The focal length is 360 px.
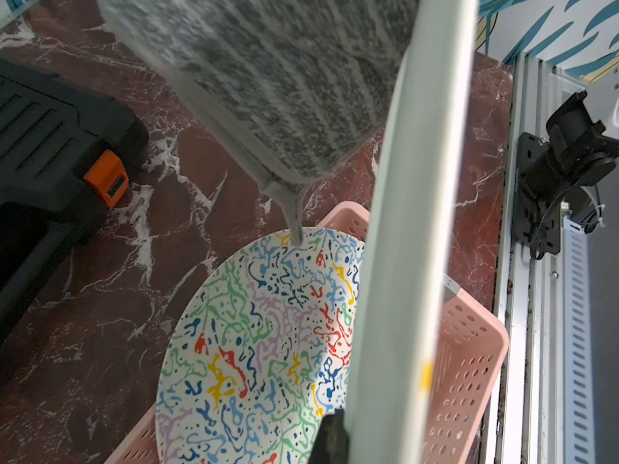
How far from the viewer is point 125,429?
343 mm

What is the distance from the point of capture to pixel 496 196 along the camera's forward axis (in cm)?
51.1

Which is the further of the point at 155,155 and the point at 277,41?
the point at 155,155

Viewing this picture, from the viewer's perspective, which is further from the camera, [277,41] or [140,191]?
[140,191]

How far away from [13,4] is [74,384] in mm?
508

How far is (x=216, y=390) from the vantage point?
29.3cm

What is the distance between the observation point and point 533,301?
0.45m

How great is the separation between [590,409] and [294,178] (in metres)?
0.46

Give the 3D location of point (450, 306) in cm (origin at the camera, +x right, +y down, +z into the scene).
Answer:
(14.5, 7.1, 35.5)

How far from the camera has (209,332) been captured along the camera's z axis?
0.974 ft

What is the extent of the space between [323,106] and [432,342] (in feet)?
0.35

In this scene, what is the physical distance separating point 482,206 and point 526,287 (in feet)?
0.39

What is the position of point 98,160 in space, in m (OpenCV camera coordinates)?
(-0.199, -0.065, 0.373)

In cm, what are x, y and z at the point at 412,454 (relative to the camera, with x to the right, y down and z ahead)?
(1.6, 3.2, 5.5)

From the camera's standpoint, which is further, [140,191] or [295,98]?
[140,191]

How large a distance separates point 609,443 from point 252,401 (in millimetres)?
407

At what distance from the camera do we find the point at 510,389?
39.3 cm

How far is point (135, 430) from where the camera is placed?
0.886ft

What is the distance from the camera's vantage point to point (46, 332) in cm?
36.8

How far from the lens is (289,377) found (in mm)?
320

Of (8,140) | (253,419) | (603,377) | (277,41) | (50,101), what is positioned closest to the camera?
(277,41)

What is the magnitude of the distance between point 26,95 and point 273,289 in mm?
299

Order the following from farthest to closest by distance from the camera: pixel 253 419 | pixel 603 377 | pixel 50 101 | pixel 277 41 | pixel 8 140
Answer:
pixel 603 377 > pixel 50 101 > pixel 8 140 > pixel 253 419 > pixel 277 41
